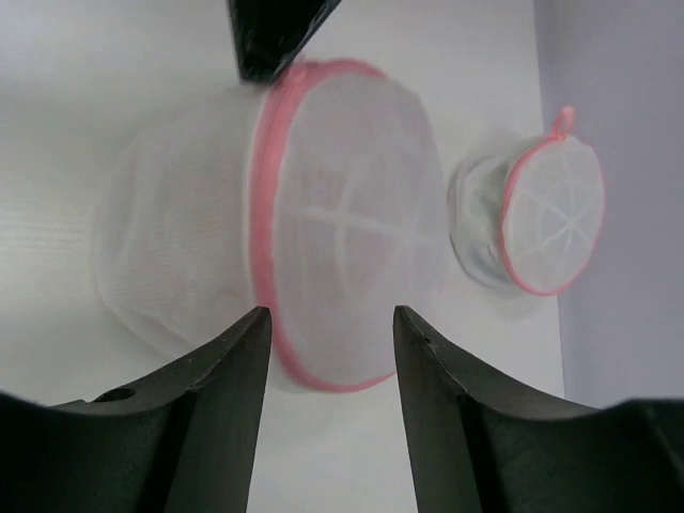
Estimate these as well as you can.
camera range to the laundry bag at column 526, row 200 (inches) = 16.3
L/R of the laundry bag at column 526, row 200 w.r.t. gripper = right
